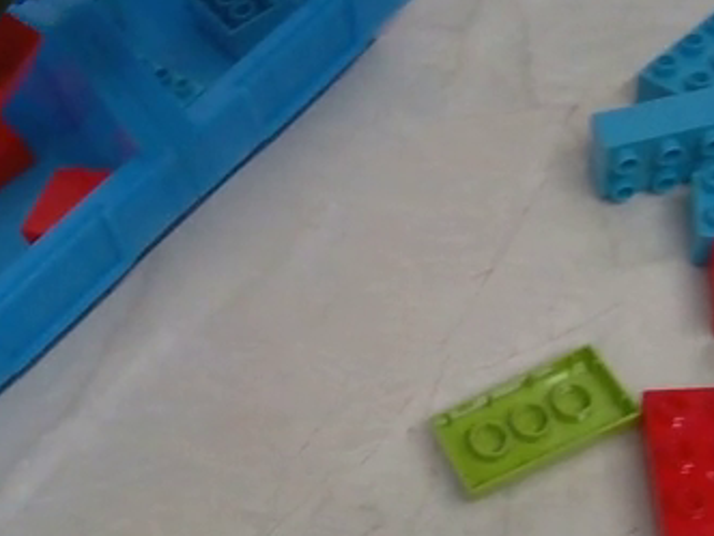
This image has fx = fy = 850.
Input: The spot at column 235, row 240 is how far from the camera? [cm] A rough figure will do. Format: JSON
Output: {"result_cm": 38}
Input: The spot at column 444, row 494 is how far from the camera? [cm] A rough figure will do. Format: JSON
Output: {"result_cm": 30}
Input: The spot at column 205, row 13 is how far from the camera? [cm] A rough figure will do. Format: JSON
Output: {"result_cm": 45}
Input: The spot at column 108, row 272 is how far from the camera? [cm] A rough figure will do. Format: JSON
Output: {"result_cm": 35}
